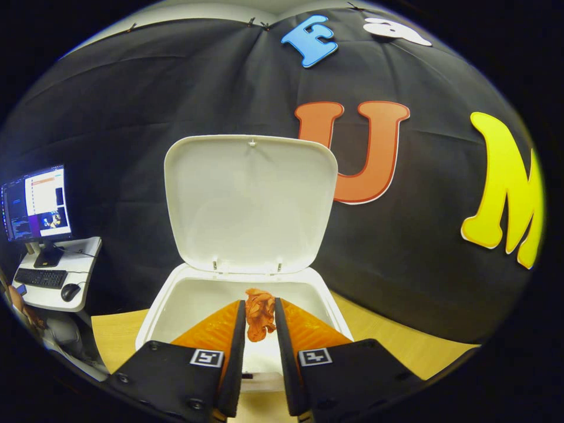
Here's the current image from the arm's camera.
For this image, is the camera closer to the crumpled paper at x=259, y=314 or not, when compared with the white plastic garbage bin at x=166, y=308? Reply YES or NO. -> YES
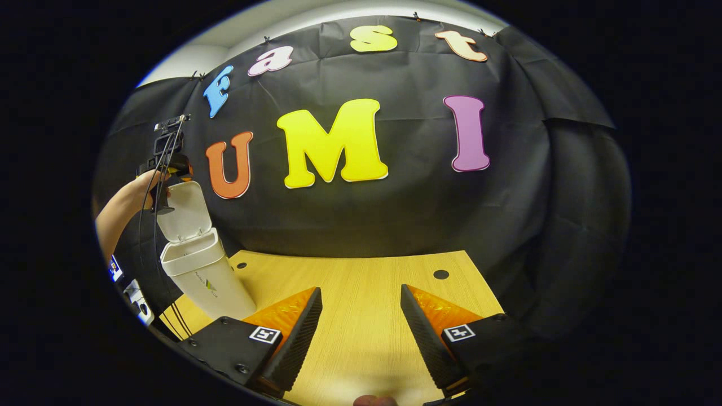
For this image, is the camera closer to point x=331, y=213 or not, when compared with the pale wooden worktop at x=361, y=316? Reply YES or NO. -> NO
